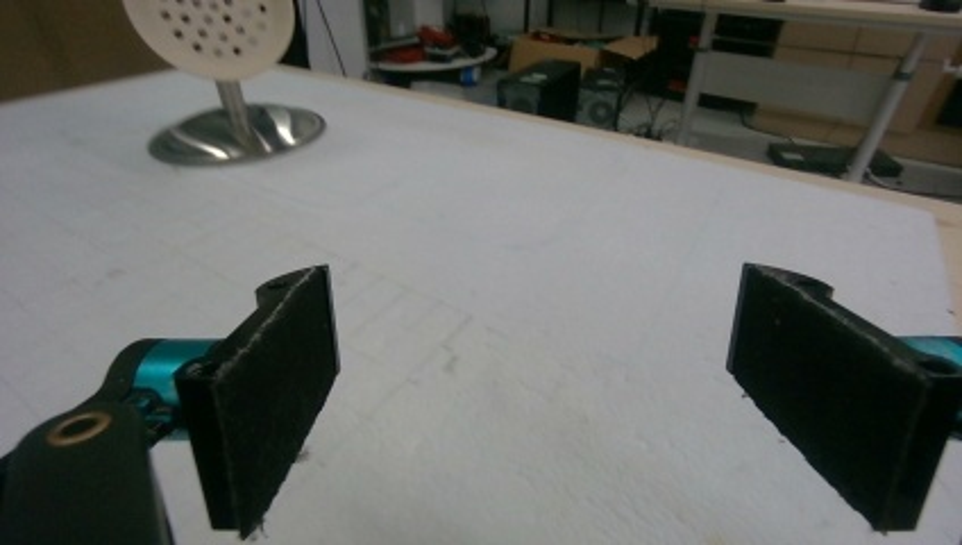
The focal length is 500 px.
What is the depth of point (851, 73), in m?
1.587
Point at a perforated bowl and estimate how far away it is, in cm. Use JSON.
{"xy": [221, 39], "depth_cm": 36.5}
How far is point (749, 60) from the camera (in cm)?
174.1
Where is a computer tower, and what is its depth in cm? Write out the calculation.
Pixel: (602, 85)
Edge pixels: (579, 95), (619, 99)
Size in pixels = √((619 − 579)² + (99 − 95)²) = 40 px
Physical size ≈ 14.0 cm
Depth = focal length × physical size / size in pixels = 500 × 14.0 / 40 = 175.0 cm
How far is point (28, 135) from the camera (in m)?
0.444
